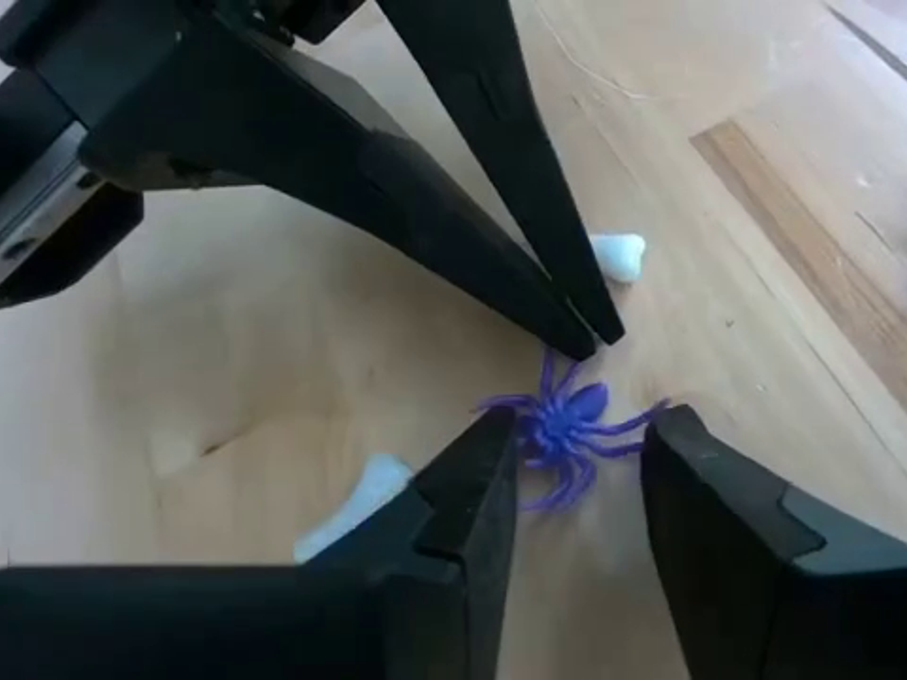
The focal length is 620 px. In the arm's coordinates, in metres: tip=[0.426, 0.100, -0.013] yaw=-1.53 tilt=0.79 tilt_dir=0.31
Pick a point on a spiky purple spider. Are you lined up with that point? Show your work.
Spiky purple spider: pixel (560, 412)
Where the gripper would land if it went straight down: (592, 441)
Gap right in the image ~ -0.005 m
Gap up in the image ~ 0.004 m
Image right, in the arm's axes = (cos(yaw), sin(yaw)) = (cos(-1.53), sin(-1.53)) = (0.041, -0.999)
Image up, in the arm's axes = (-sin(yaw), cos(yaw)) = (0.999, 0.041)
Move = gap right * image right + gap up * image up = -0.005 * (0.041, -0.999) + 0.004 * (0.999, 0.041) = (0.004, 0.005) m
Goal = tip + move = (0.426, 0.100) + (0.004, 0.005) = (0.430, 0.105) m
Distance to move = sqrt(0.004**2 + 0.005**2) = 0.006 m
Lined up (within 0.02 m)? 0.006 < 0.02, so yes
